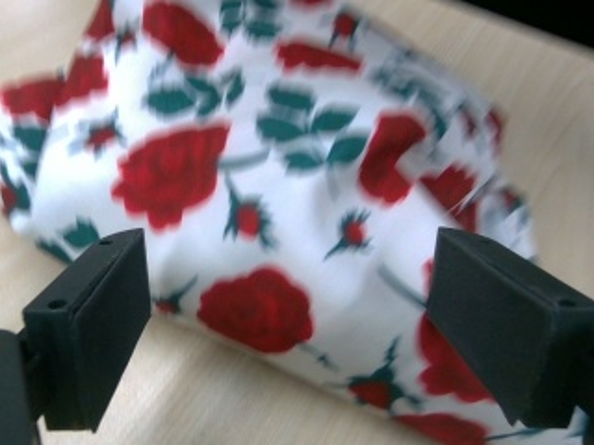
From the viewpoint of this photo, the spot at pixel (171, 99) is 13.2cm away.
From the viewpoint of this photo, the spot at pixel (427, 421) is 12.5cm away.
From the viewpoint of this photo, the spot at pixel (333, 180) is 11.6cm away.
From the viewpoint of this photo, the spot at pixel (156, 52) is 14.2cm away.
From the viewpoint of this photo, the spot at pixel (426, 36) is 26.5cm away.
